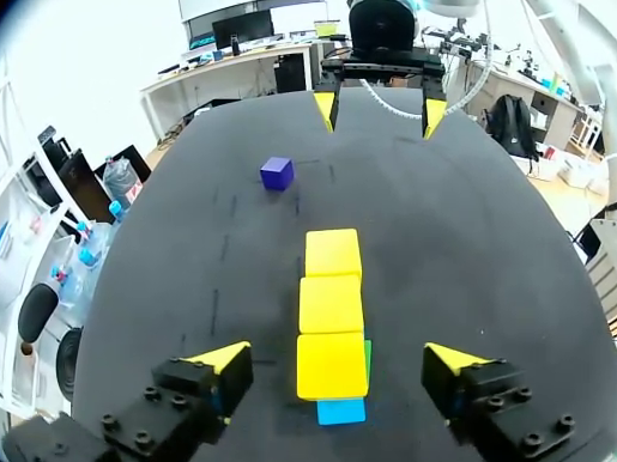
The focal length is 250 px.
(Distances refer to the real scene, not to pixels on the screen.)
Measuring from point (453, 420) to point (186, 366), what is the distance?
9.6cm

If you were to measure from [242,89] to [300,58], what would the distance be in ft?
3.605

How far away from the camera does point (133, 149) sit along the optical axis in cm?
157.7

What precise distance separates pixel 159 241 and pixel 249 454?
0.272m

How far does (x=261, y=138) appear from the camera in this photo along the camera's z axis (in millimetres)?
436

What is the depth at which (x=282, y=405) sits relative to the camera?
16.0 centimetres

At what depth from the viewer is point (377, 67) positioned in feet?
0.755

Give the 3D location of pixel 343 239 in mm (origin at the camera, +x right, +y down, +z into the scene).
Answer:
(20, 5, 145)

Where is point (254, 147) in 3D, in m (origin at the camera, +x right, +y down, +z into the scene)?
(-0.095, -0.144, 0.414)

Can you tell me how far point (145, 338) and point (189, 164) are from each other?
0.314 m

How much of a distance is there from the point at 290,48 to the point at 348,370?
2.429 meters

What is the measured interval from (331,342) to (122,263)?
322 millimetres

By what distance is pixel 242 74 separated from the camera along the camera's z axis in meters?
2.583

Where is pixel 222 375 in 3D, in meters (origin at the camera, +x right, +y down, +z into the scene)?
(-0.033, 0.052, 0.078)

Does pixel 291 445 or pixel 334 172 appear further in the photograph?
pixel 334 172

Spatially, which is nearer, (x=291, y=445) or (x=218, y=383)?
(x=218, y=383)

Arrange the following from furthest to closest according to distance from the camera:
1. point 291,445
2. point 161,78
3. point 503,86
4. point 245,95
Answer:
point 245,95 → point 161,78 → point 503,86 → point 291,445

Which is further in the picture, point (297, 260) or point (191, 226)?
point (191, 226)

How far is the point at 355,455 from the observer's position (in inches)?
4.97

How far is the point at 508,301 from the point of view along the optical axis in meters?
0.185

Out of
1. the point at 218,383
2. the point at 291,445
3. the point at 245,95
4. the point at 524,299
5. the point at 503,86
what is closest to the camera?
the point at 218,383

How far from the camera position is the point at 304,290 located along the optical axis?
0.127 m

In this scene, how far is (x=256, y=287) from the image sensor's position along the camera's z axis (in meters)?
0.234
